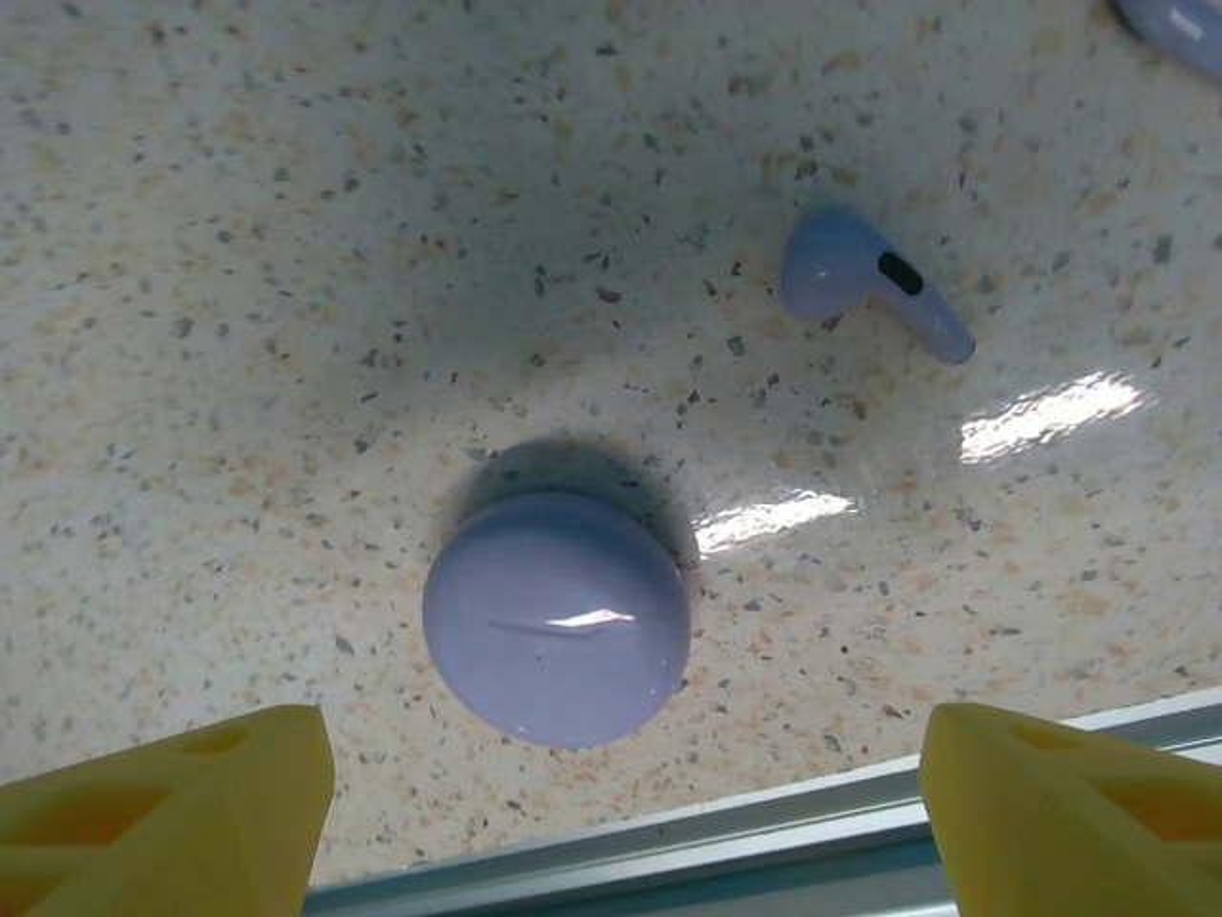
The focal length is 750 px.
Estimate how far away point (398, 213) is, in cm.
12.4
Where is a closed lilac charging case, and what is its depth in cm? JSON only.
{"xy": [556, 616], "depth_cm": 12.7}
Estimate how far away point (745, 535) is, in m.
0.14
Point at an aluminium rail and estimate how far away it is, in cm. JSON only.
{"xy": [764, 841], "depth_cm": 16.5}
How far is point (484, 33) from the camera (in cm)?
11.2
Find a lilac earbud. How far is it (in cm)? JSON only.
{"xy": [873, 281], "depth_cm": 10.4}
